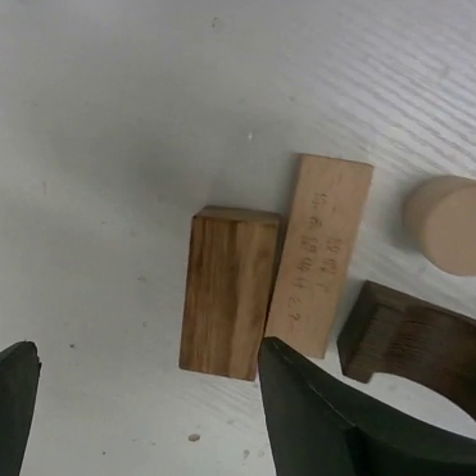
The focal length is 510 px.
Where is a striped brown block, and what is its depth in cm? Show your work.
Pixel: (230, 293)
Edge pixels: (186, 286), (269, 297)
Size in the image = sqrt((269 - 186)^2 + (297 - 286)^2) = 84 px
Real size ≈ 2.9 cm
Distance = focal length * real size / size in the image = 510 * 2.9 / 84 = 17.6 cm
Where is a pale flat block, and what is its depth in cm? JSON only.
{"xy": [320, 254], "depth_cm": 18.4}
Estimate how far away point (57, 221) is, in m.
0.220
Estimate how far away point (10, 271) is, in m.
0.232
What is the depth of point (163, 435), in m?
0.238
